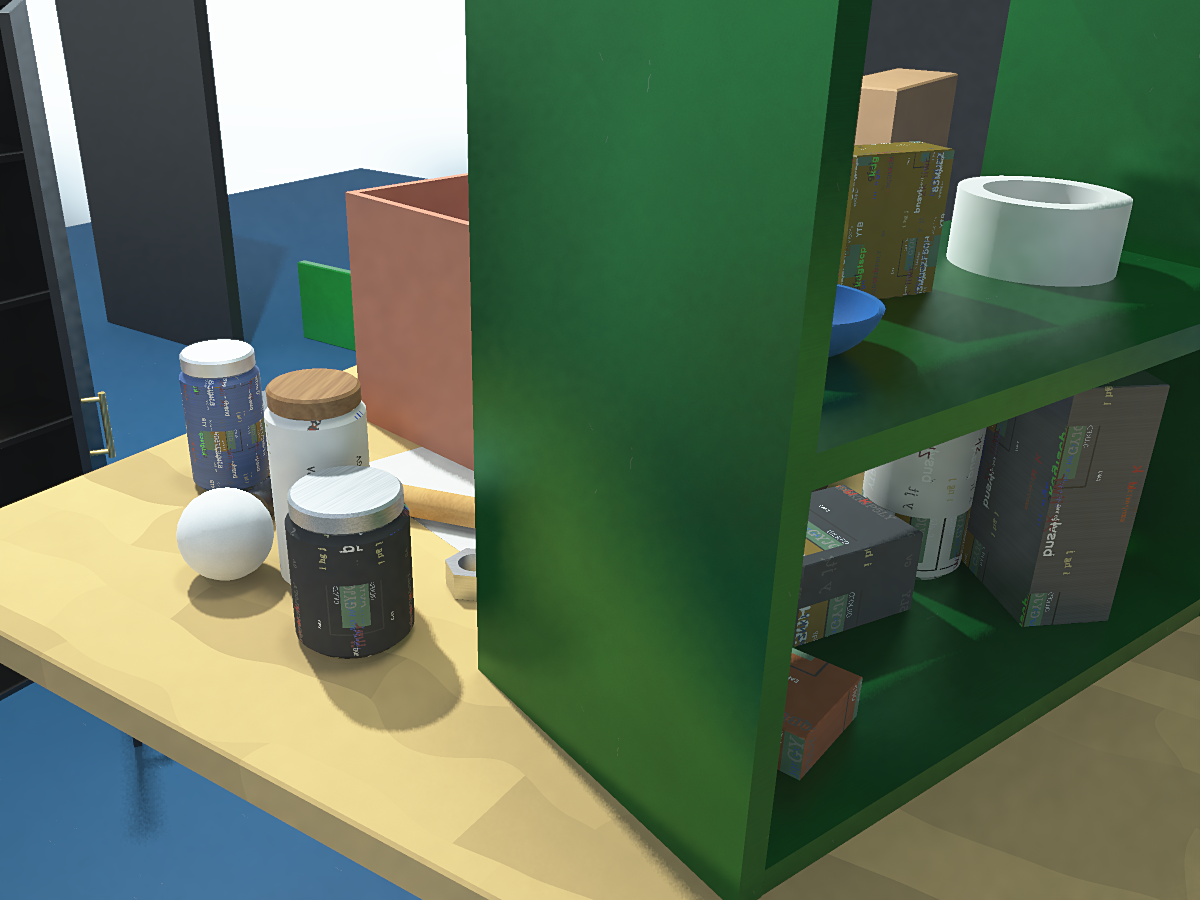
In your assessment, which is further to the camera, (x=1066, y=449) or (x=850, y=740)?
(x=1066, y=449)

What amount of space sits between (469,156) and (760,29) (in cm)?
21.8

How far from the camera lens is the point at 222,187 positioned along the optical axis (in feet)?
11.573

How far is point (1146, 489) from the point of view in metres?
0.801

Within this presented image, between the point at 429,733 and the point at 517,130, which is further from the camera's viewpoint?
the point at 429,733

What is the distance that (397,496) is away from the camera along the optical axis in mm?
694

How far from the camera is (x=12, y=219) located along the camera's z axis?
1979 millimetres

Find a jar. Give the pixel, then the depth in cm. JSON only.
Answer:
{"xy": [224, 415], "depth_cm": 88.6}

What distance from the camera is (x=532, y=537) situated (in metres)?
0.611

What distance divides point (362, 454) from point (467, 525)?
13.7 cm

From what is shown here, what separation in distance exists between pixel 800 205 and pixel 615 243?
0.113 m

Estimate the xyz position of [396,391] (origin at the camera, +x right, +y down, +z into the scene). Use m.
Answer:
(-0.189, -0.054, 1.019)

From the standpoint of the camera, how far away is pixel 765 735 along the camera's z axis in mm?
494

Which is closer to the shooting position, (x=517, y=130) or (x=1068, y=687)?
(x=517, y=130)

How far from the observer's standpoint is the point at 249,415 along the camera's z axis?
0.899 meters

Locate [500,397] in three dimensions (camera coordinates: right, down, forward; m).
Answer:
(-0.055, -0.029, 0.604)

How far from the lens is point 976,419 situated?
51.0 cm

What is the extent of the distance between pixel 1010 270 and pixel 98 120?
3.722 metres
